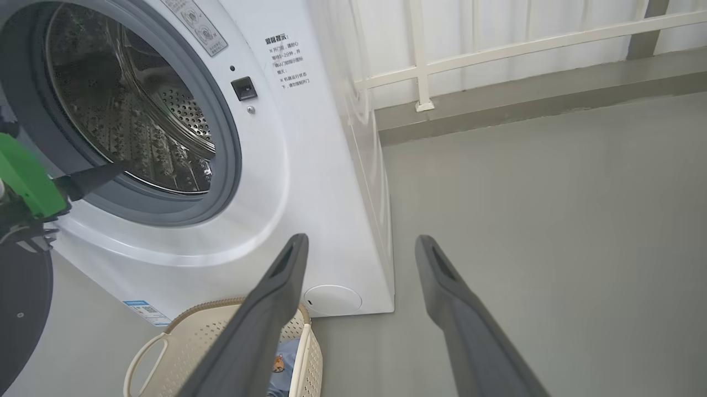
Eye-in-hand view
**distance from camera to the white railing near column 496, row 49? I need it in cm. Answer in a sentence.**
From the lens, the white railing near column 496, row 49 is about 92.1 centimetres away.

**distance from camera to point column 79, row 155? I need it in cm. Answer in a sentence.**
The camera is separated from point column 79, row 155 by 39.2 centimetres.

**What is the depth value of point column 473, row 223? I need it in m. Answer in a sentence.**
Point column 473, row 223 has a depth from the camera of 0.640 metres.

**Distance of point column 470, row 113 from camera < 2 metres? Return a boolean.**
True

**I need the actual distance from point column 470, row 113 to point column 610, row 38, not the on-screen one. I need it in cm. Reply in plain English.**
Straight-line distance, point column 470, row 113 to point column 610, row 38: 53.2 centimetres.

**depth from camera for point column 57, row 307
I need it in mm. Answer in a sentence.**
Along the camera's viewing axis, point column 57, row 307 is 801 millimetres out.

